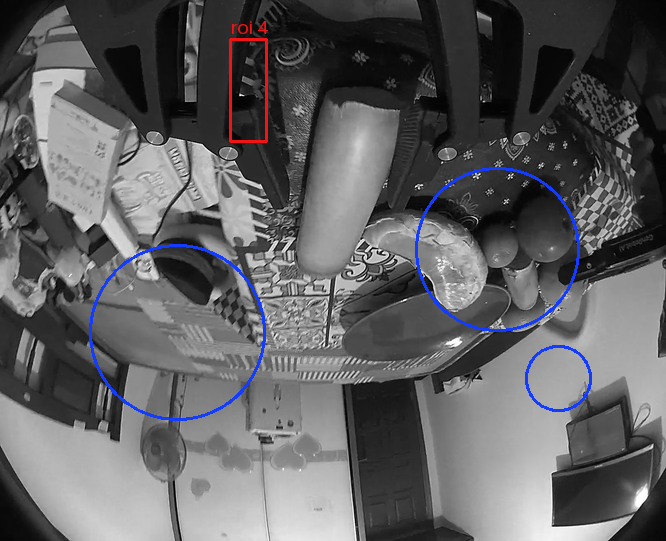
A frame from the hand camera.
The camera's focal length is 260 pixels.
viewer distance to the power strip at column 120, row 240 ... 32 cm
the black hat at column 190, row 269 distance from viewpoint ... 33 cm
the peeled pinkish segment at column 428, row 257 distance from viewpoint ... 16 cm
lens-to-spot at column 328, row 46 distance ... 8 cm
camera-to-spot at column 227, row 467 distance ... 139 cm
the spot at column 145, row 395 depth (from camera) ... 125 cm
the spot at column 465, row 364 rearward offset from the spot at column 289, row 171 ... 95 cm
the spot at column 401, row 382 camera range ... 268 cm
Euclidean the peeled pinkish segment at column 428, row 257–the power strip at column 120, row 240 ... 46 cm
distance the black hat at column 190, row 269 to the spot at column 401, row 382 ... 286 cm
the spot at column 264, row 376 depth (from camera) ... 110 cm
